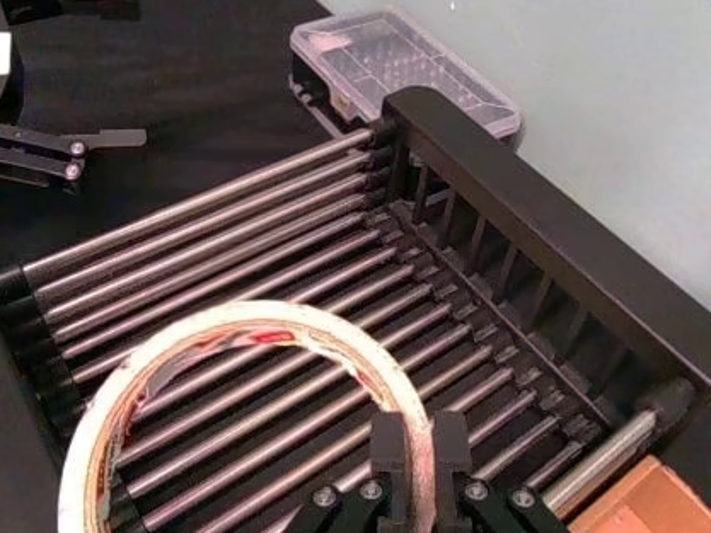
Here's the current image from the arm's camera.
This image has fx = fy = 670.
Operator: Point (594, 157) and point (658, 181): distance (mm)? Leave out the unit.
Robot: 45
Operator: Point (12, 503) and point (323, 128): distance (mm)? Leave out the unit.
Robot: 318
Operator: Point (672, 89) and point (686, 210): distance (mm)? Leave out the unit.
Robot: 67
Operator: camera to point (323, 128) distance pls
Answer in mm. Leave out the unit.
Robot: 469
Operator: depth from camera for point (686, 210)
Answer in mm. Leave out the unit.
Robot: 350
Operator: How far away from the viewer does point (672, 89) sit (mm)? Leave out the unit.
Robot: 326
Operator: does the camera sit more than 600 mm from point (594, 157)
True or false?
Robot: false
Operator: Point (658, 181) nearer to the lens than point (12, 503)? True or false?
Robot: false
